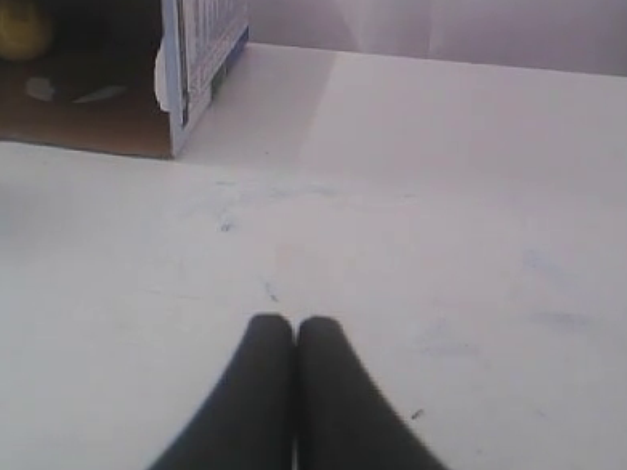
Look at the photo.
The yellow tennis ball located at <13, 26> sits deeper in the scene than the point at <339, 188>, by 12.4 centimetres.
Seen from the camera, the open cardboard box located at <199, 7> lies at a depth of 54.4 centimetres.
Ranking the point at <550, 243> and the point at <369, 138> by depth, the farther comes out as the point at <369, 138>.
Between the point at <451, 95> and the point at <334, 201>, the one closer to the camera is the point at <334, 201>.
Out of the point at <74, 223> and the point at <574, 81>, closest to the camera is the point at <74, 223>.
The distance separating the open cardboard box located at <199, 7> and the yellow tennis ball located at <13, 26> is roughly 19.8 centimetres.
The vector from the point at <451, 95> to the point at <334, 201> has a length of 19.4 centimetres.
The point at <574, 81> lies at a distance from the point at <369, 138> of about 21.6 centimetres.
